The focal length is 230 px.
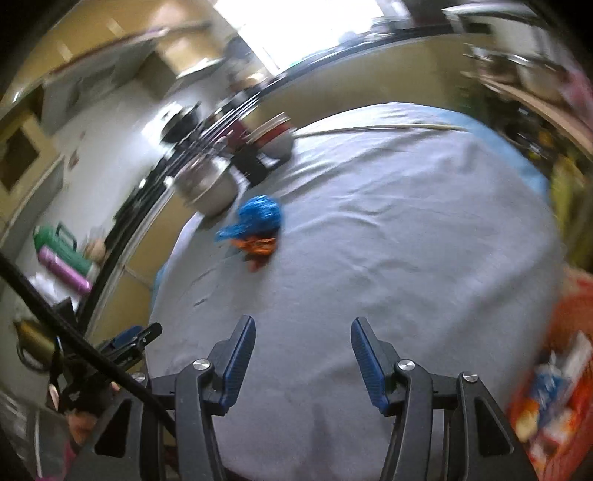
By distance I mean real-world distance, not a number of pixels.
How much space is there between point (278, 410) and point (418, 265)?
0.212 m

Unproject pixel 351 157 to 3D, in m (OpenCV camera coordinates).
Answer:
(0.100, -0.200, 0.402)

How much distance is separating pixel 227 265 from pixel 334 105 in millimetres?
1365

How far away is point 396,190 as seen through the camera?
0.291m

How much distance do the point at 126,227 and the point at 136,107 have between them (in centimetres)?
118.0

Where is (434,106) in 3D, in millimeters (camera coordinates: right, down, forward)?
(864, -997, 1018)

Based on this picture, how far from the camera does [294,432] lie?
0.581 ft

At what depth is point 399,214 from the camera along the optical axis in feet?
0.875

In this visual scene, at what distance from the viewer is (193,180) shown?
50.3cm

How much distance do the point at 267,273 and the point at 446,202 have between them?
0.266 metres

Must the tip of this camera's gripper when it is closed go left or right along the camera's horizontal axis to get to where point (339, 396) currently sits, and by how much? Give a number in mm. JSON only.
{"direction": "right", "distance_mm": 35}

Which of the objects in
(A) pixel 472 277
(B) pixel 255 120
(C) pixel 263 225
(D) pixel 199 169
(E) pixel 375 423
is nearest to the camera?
(E) pixel 375 423

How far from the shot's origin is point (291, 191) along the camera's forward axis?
1.438 feet

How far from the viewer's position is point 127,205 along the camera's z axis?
0.627 meters

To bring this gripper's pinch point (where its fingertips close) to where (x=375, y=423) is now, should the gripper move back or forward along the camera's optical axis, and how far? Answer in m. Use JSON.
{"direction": "forward", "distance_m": 0.020}

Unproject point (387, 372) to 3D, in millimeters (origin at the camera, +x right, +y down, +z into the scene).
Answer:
(33, 43, 74)

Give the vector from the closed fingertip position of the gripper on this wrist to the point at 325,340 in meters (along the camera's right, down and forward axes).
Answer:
(0.025, 0.046, 0.096)

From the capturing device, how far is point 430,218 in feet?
0.779

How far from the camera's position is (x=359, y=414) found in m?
0.162

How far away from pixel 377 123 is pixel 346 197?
26.9cm

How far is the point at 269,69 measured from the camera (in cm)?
147.8

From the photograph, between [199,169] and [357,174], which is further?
[199,169]

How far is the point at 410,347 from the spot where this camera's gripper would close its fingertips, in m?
0.114

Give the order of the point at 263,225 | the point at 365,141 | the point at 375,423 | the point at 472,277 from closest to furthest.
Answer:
the point at 375,423
the point at 472,277
the point at 263,225
the point at 365,141

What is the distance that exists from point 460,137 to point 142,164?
156.1 cm

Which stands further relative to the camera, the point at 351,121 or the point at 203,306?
the point at 351,121

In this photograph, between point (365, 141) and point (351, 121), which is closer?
point (365, 141)
